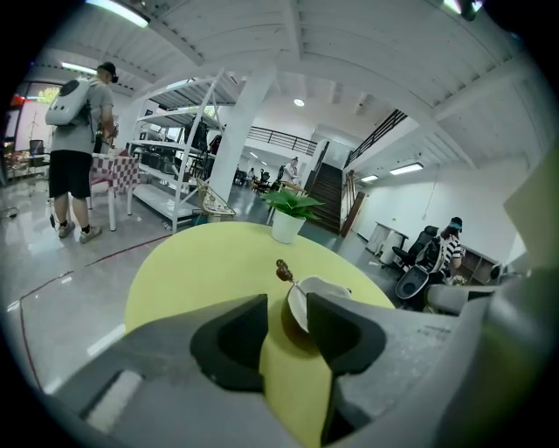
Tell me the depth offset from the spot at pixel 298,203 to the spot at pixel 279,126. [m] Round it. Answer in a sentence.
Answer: How much farther the spot at pixel 279,126 is than the spot at pixel 298,203 from the camera: 5.1 m.
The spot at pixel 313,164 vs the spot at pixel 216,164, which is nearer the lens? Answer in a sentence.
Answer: Depth-wise, of the spot at pixel 313,164 and the spot at pixel 216,164, the nearer is the spot at pixel 216,164.
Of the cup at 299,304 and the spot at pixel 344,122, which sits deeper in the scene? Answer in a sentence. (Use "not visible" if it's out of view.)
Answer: Checking the cup at 299,304 against the spot at pixel 344,122, the farther from the camera turns out to be the spot at pixel 344,122.
